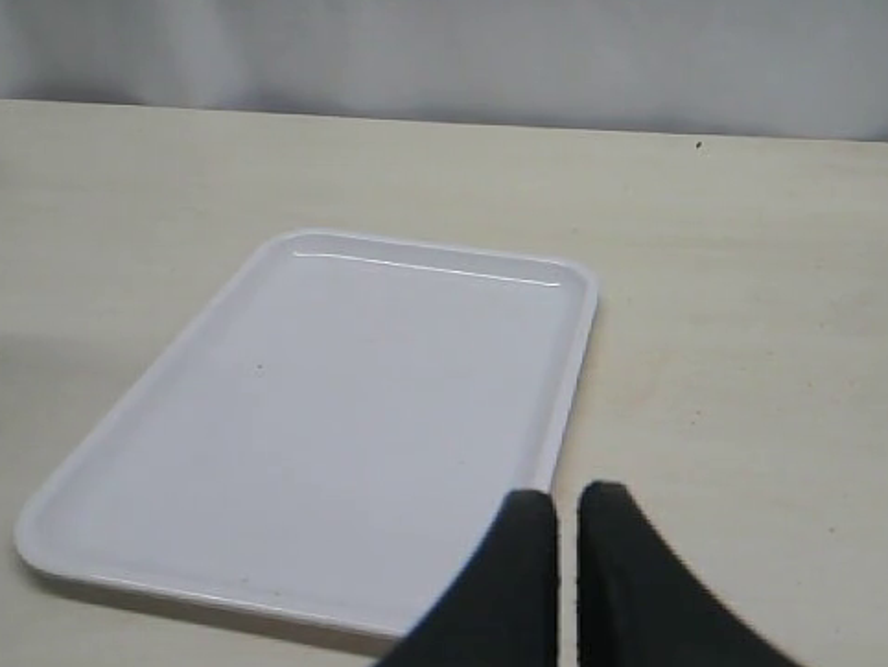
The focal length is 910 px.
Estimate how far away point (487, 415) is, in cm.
41.9
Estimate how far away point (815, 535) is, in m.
0.363
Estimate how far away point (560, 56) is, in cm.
66.3
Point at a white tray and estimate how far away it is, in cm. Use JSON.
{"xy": [314, 459], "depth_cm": 39.3}
